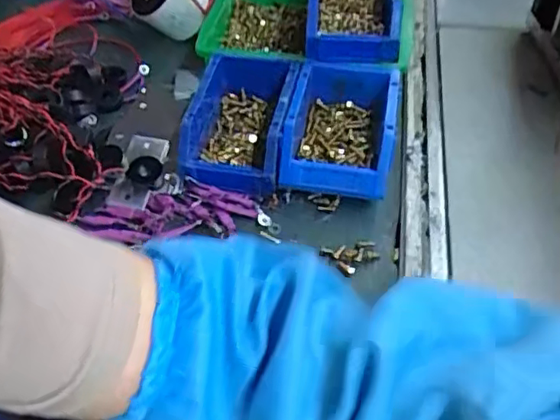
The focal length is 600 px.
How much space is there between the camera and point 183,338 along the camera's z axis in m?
0.259

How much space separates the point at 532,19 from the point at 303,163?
50.5 centimetres

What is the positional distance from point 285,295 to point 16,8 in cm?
87.3

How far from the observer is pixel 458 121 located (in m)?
0.784

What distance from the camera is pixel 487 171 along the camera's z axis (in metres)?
0.784

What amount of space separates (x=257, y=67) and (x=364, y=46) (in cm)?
12.2

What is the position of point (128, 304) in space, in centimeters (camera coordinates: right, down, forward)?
(-6.6, 4.1, 25.5)

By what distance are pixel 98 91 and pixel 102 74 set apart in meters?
0.053

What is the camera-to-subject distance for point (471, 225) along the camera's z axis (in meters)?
0.787

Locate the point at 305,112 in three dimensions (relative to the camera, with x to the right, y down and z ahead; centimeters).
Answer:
(3.0, -11.2, 69.2)

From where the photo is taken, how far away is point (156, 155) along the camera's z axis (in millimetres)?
625

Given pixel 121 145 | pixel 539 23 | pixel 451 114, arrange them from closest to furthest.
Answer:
pixel 121 145 → pixel 451 114 → pixel 539 23

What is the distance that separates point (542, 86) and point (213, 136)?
48.6cm

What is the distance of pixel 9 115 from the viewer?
59.8 centimetres

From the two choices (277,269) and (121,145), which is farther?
(121,145)

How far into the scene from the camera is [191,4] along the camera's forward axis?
0.769m

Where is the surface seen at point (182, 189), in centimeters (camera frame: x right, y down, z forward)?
(-10.0, -2.1, 61.2)

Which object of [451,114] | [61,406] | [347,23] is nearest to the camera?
[61,406]

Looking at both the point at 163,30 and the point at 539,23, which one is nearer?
the point at 163,30

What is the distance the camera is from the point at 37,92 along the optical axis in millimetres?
653

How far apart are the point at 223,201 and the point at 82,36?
383 mm

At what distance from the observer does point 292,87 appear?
63.3cm

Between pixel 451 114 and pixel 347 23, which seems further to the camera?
pixel 451 114
